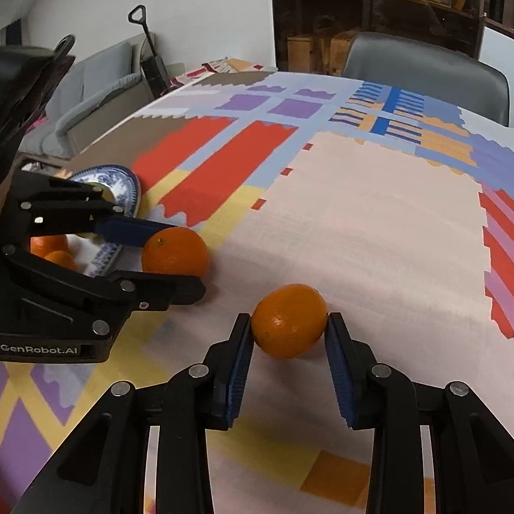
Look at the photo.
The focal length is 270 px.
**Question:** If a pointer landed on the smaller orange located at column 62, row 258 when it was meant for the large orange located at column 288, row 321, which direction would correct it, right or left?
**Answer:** Right

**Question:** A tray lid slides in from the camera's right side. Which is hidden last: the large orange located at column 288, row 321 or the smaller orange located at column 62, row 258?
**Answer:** The smaller orange

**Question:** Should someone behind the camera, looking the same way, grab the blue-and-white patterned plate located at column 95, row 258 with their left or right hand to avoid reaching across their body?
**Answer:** Left

